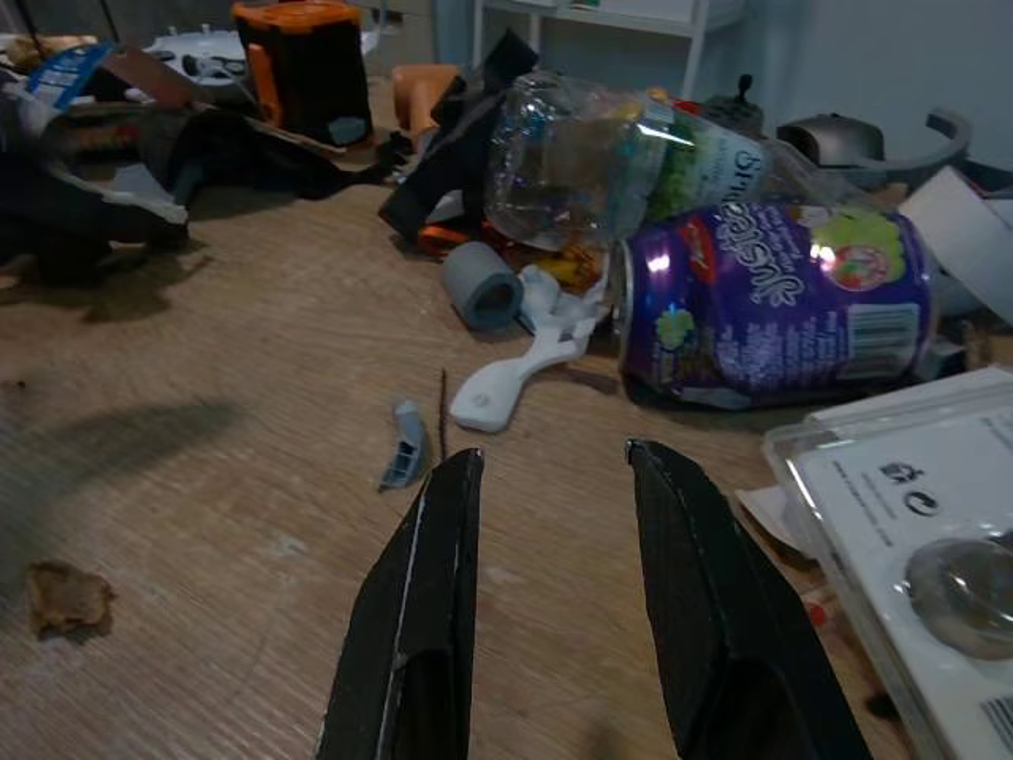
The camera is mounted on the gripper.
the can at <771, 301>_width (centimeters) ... 10.2
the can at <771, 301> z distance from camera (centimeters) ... 21.5
